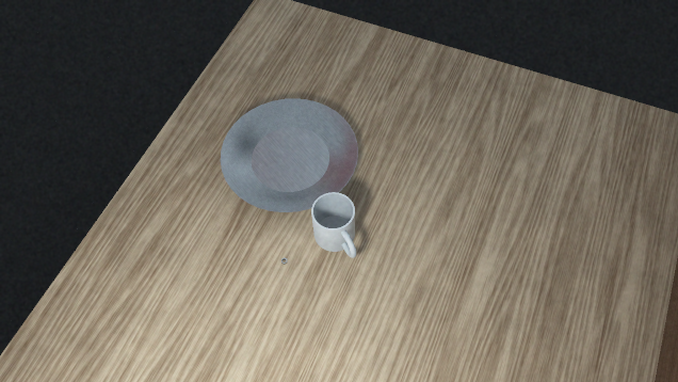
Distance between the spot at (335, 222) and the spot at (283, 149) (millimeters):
181
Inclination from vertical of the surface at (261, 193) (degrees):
68
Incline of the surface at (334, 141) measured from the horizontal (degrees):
20
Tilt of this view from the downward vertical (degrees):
31
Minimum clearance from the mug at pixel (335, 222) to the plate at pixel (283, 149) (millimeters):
13
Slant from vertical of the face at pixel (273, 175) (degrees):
90
